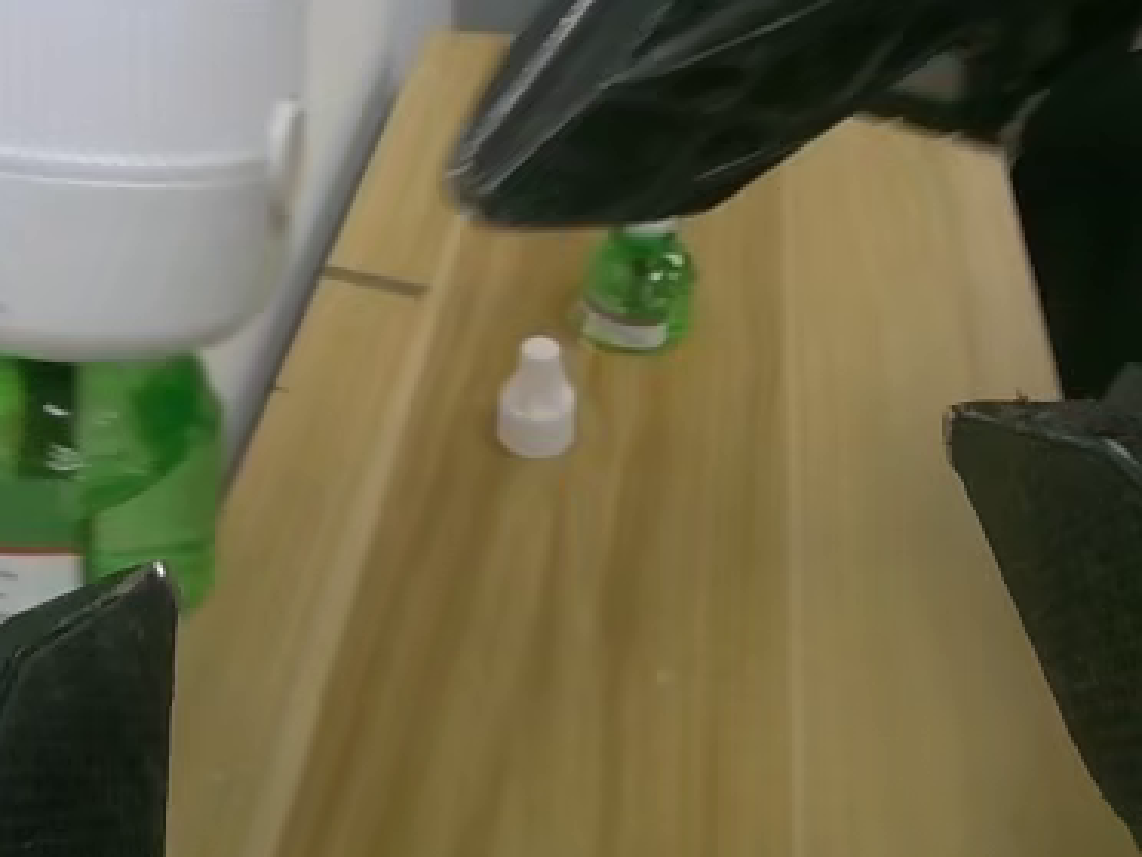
- est. length of the small white cap: 4.2 cm.
- the small white cap depth (from camera): 41.1 cm.
- width of the small white cap in scene: 2.6 cm.
